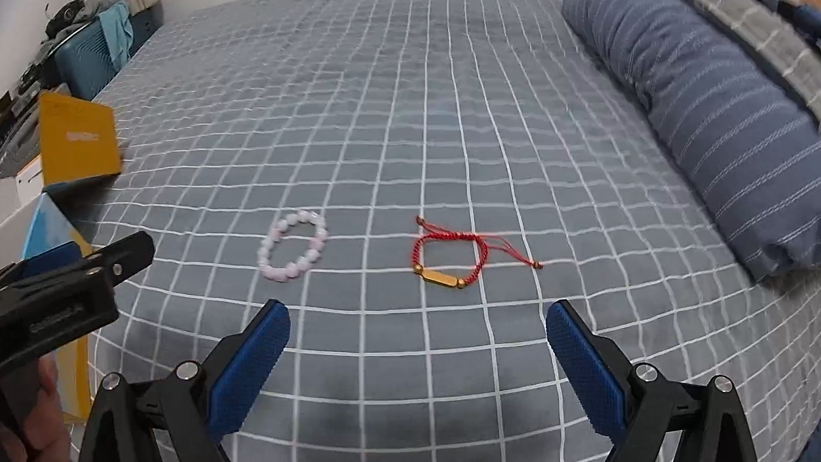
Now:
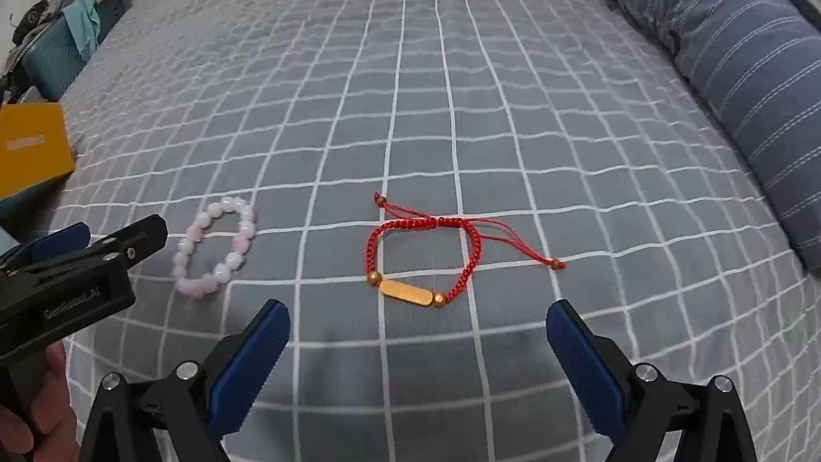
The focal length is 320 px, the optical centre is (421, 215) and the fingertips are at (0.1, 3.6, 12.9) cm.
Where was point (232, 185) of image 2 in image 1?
[303, 203]
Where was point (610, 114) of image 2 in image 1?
[585, 166]
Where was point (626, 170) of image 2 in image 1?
[592, 207]
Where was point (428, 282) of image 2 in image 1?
[454, 273]
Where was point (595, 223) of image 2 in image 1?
[565, 241]
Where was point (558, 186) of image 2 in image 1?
[540, 217]
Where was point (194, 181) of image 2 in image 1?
[265, 197]
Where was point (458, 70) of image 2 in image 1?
[470, 129]
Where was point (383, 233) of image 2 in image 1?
[423, 242]
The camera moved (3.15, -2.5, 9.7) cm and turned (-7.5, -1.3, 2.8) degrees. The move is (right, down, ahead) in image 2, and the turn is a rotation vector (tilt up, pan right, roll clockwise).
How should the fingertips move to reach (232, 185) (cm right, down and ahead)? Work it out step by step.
In image 1: (303, 203)
Lens distortion: too large to triangulate
Estimated depth ≈ 22.1 cm
Right of the camera ≈ -15.0 cm
Down from the camera ≈ -2.4 cm
Offset = (right, down, depth) - fingertips = (-15.0, -2.4, 22.1) - (0.1, 3.6, 12.9) = (-15.1, -6.0, 9.2) cm
Would the fingertips close on that exact spot? no
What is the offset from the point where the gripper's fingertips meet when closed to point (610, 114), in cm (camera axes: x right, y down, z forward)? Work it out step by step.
In image 1: (585, 166)
Lens distortion: too large to triangulate
Estimated depth ≈ 26.6 cm
Right of the camera ≈ 18.9 cm
Down from the camera ≈ -10.0 cm
Offset = (right, down, depth) - fingertips = (18.9, -10.0, 26.6) - (0.1, 3.6, 12.9) = (18.8, -13.6, 13.7) cm
Would the fingertips close on that exact spot? no
